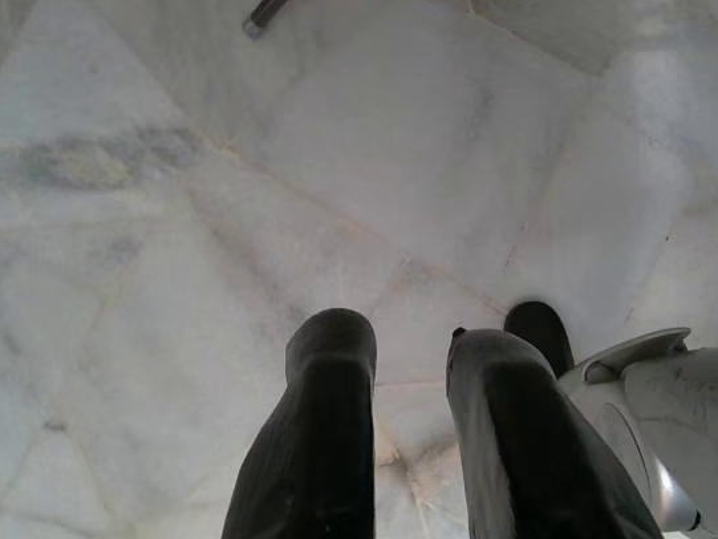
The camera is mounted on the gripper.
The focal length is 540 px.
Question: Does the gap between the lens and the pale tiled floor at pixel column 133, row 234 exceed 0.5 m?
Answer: Yes

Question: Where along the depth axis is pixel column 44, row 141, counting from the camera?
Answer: Approx. 0.717 m

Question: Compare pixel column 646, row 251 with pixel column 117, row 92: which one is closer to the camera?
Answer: Pixel column 646, row 251

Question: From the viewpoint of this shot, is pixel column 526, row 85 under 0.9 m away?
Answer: Yes

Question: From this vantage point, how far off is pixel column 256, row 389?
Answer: Approx. 0.653 m

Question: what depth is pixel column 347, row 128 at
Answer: Approx. 0.651 m

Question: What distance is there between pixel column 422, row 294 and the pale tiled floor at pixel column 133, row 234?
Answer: Approx. 0.374 m

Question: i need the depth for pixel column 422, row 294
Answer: Approx. 0.626 m

